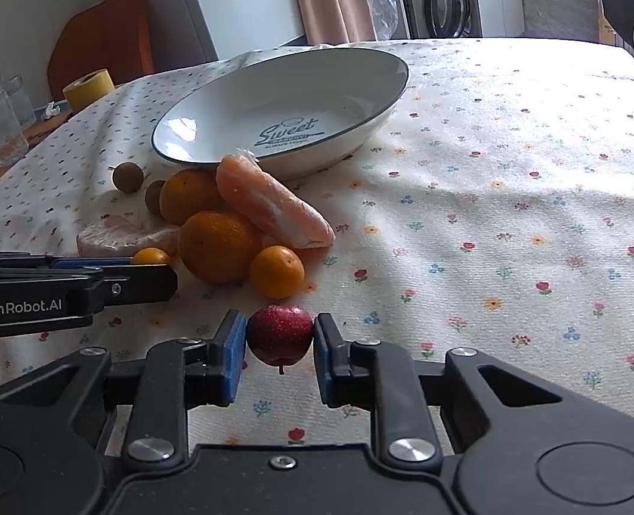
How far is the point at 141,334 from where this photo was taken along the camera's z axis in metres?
0.214

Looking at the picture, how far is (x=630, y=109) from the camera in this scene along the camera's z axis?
268 millimetres

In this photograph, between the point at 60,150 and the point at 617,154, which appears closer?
the point at 617,154

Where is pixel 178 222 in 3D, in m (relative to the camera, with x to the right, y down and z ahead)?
(-0.085, -0.021, 0.265)

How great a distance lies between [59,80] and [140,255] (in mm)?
1312

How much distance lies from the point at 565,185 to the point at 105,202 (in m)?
0.333

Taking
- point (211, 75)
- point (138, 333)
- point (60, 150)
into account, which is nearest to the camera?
point (138, 333)

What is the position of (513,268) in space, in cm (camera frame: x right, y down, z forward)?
(9.3, 0.7, 19.6)

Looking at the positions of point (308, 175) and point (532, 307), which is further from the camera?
point (308, 175)

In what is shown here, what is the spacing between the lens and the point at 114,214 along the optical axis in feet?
1.047

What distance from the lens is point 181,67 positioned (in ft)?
3.736

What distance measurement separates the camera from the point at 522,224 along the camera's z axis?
0.215 metres

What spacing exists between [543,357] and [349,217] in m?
0.135

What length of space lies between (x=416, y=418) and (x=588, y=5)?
2.733m

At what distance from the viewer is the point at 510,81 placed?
341 mm

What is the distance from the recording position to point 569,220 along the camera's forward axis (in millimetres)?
207

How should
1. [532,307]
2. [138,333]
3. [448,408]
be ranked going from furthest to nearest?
[138,333]
[532,307]
[448,408]

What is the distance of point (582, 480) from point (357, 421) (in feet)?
0.386

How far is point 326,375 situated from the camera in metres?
0.099

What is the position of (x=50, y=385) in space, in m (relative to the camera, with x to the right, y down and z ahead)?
(-0.052, 0.027, 0.074)

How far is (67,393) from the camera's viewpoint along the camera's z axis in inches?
2.70

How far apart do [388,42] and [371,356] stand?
1.595ft

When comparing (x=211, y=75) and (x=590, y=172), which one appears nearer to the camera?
(x=590, y=172)
